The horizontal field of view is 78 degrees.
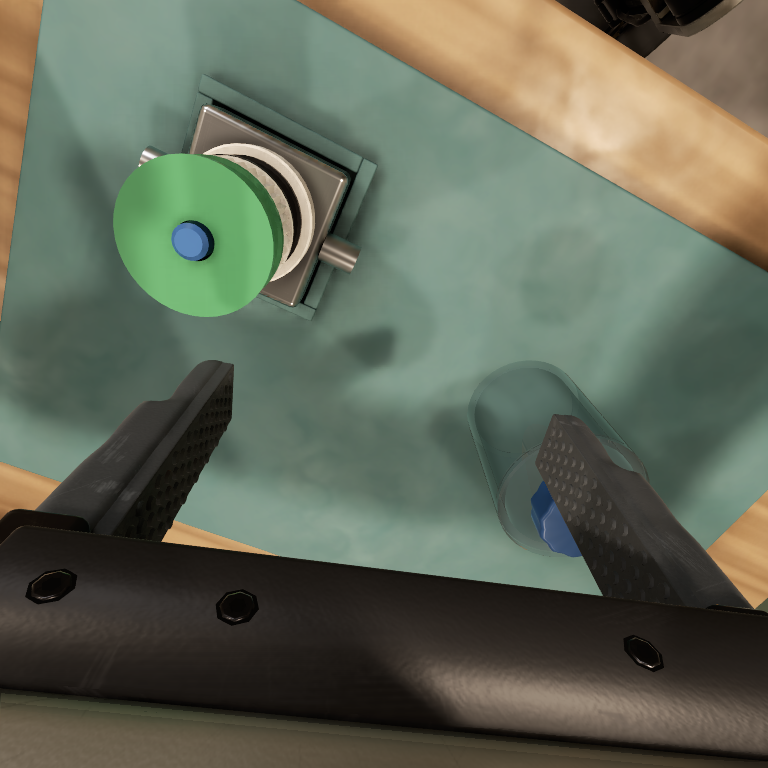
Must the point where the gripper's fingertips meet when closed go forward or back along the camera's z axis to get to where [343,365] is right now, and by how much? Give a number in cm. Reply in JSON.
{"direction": "forward", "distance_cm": 13.6}

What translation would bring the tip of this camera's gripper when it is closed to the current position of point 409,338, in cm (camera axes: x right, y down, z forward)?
(1.2, -3.7, 12.9)

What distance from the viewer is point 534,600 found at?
6.4 cm

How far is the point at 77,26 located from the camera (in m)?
0.215

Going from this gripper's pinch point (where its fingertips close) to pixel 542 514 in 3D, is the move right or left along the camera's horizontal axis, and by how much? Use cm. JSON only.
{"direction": "right", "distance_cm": 6.7}

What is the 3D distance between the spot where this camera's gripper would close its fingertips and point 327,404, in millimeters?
153

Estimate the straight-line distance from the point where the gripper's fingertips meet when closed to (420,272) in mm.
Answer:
135

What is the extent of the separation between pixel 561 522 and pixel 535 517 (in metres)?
0.013

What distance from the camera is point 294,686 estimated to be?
4.8 cm

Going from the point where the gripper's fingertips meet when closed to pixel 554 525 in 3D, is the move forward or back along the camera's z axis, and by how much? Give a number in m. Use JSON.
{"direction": "forward", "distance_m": 0.057}

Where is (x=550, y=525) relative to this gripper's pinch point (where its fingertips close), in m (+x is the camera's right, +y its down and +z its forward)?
(0.071, 0.052, 0.057)

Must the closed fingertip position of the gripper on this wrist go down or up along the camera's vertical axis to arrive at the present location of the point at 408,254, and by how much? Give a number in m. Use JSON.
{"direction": "up", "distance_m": 0.082}

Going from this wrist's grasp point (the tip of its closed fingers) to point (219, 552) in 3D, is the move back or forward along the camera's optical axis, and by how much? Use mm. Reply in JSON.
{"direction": "back", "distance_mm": 91}

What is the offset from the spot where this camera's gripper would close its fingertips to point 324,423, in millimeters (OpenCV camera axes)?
(-41, 15, 154)

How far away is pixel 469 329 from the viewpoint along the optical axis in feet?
0.915

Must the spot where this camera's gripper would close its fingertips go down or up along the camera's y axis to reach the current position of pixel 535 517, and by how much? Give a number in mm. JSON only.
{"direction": "down", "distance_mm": 52}

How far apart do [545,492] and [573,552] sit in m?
0.032

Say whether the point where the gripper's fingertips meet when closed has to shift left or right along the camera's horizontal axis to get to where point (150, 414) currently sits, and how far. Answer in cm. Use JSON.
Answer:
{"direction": "left", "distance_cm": 5.7}

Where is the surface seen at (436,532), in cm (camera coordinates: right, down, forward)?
(3.8, 10.9, 34.6)
